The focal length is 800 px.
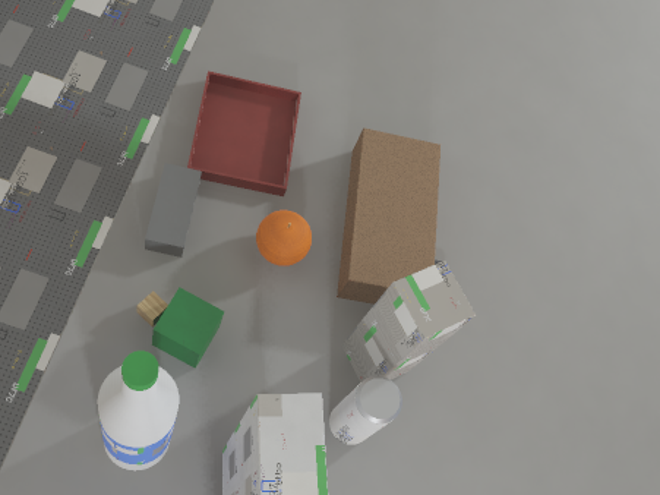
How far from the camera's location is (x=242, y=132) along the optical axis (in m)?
1.111

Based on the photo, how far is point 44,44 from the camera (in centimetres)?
194.3

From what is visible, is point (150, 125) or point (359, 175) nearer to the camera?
point (359, 175)

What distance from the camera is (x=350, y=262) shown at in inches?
39.40

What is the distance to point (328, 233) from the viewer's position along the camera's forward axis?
108.1 cm

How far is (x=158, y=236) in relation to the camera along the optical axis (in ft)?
3.245

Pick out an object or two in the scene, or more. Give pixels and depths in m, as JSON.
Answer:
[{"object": "bottle", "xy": [138, 412], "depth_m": 0.707}, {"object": "can", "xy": [366, 410], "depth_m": 0.853}, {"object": "block", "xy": [151, 308], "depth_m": 0.955}, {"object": "box", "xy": [388, 214], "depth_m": 1.041}]

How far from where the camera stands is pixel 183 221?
39.56 inches

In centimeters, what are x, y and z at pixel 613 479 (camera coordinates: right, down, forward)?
(36.7, 30.0, 103.1)

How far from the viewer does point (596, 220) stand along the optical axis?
119.2 centimetres

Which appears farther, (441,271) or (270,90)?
(270,90)

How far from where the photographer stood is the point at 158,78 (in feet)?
6.489

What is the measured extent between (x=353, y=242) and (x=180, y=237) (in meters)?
0.217

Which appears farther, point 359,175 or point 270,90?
point 270,90

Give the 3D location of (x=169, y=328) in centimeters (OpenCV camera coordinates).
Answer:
(-18.6, 9.4, 91.5)

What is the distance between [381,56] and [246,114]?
24.3 centimetres

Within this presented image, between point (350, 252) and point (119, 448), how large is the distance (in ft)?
1.238

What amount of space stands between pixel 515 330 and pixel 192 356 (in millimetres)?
443
